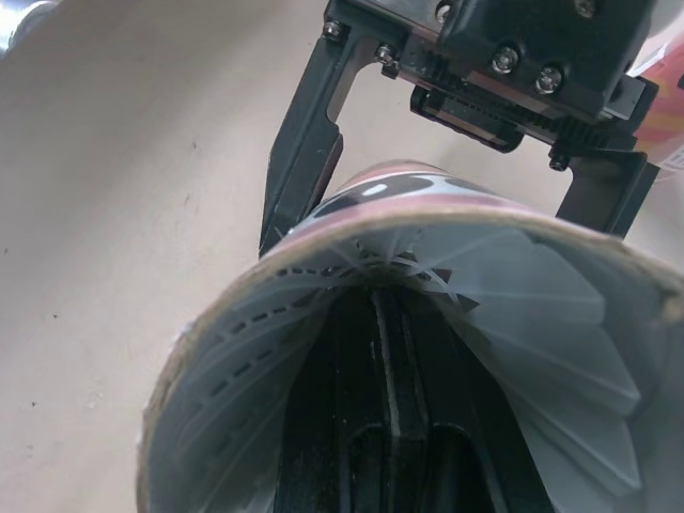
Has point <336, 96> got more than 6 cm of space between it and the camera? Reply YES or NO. YES
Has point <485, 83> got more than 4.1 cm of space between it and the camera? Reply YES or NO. YES
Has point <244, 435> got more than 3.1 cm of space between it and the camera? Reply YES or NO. YES
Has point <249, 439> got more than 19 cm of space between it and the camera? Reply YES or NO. NO
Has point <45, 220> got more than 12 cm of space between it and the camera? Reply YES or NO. YES
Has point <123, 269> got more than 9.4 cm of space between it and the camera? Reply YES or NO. YES
